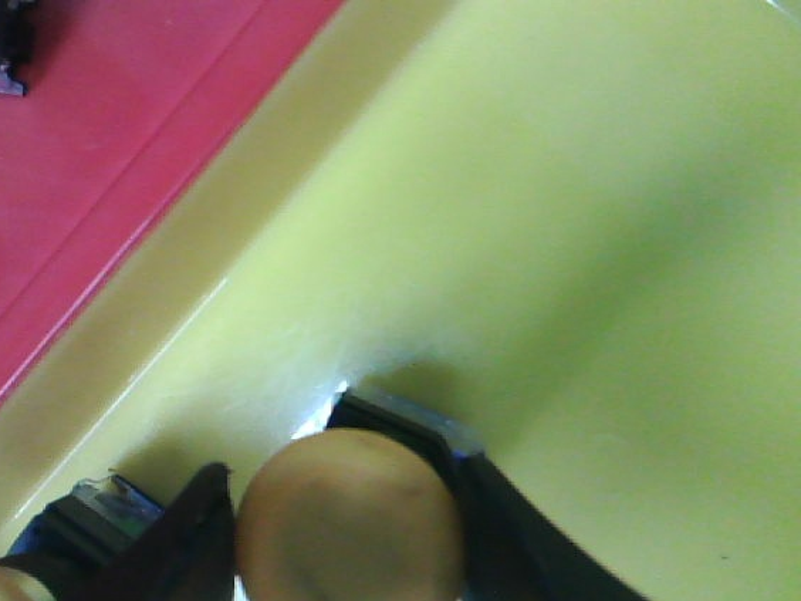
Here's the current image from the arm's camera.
Question: Move the jaws to point at the yellow tray at column 514, row 213: how far each way? (in cm) Leave out the unit. Count right and down as positive.
Answer: (+4.2, -3.3)

Question: Would moving the gripper 6.7 centimeters in its pointing direction leave it still before the yellow tray at column 514, row 213? Write 1 for yes and 0 for no.
Answer: 1

